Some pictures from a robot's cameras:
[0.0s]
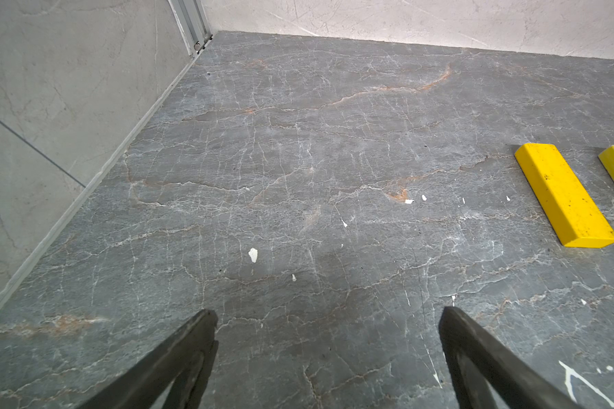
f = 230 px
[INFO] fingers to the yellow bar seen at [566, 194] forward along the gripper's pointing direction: 10 cm
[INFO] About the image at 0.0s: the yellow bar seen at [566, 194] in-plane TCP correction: 19 cm to the right; 1 cm up
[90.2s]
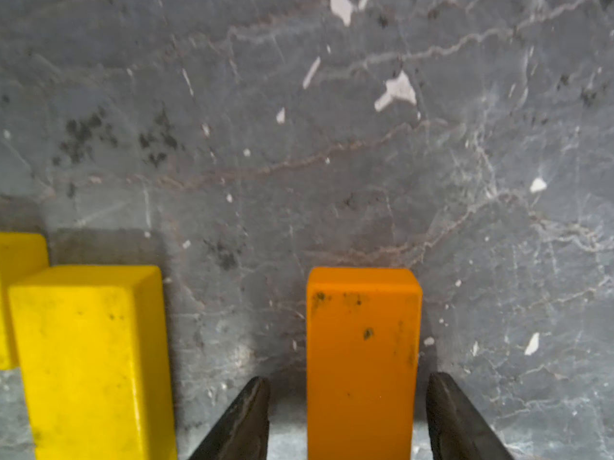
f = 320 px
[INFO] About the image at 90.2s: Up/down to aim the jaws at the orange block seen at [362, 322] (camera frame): up
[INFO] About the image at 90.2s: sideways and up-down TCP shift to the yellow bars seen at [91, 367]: 6 cm to the left; 2 cm up
